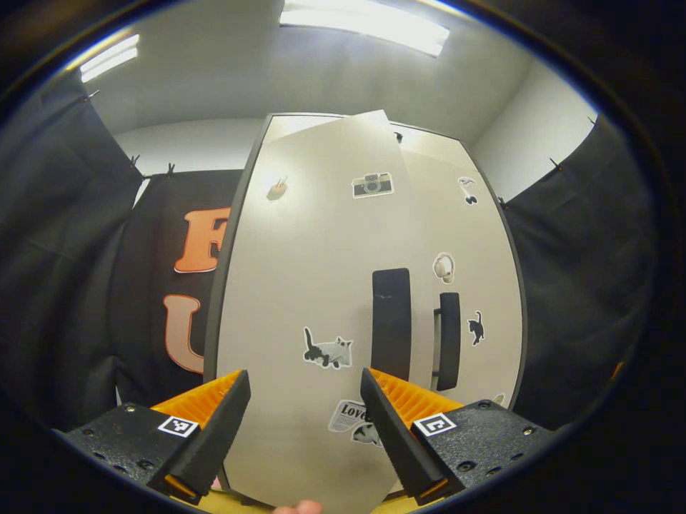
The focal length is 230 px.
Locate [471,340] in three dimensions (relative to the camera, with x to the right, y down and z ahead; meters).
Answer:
(0.197, 0.135, 0.280)

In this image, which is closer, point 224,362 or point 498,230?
point 224,362

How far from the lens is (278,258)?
11.41 inches

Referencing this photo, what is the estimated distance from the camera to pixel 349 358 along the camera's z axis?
0.797 feet

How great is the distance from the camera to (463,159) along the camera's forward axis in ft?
1.42

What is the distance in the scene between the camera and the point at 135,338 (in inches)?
23.97

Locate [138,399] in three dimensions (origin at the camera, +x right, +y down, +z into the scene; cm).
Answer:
(-86.4, 74.0, 50.0)

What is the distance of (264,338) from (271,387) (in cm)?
7.2

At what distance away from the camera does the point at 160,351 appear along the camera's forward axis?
0.65 m

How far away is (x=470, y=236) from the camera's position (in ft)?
1.13

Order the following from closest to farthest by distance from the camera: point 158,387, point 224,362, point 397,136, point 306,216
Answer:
1. point 224,362
2. point 306,216
3. point 397,136
4. point 158,387

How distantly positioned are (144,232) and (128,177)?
42.1 cm

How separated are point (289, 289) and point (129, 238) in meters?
1.06

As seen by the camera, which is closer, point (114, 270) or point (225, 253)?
point (225, 253)

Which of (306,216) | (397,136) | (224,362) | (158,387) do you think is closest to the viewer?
(224,362)

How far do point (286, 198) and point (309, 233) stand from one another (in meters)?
0.08

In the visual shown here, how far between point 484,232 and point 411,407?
36.9cm

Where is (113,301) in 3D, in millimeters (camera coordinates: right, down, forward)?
(-975, 222, 595)

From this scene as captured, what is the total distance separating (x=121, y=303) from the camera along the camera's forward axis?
62.0 cm

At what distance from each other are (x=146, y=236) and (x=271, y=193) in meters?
0.94

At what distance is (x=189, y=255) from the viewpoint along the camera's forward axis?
83.1 cm

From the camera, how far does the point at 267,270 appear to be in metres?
0.28

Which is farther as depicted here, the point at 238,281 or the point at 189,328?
the point at 189,328
